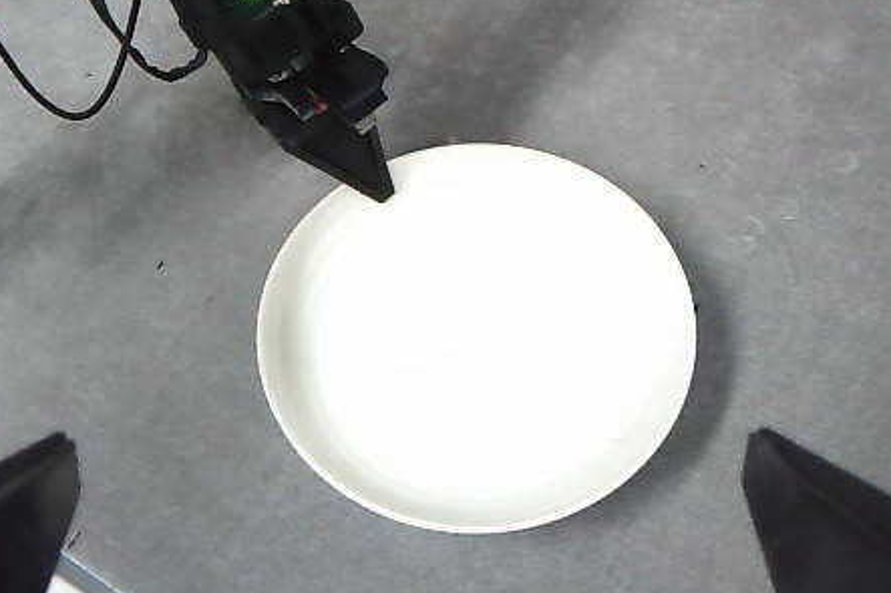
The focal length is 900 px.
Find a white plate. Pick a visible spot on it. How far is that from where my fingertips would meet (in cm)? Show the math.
Where the fingertips would meet: pixel (417, 460), depth ≈ 12.3 cm
White plate: pixel (477, 340), depth ≈ 45.9 cm
Ahead = object depth − fingertip depth = 45.9 − 12.3 = 33.6 cm
Right of the fingertips ≈ 3.3 cm
Down from the fingertips ≈ 2.0 cm
Distance = √(ahead² + right² + down²) = √(33.6² + 3.3² + 2.0²) = 33.8 cm
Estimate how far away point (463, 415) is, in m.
0.441
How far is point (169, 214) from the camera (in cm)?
54.6
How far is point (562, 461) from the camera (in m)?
0.420
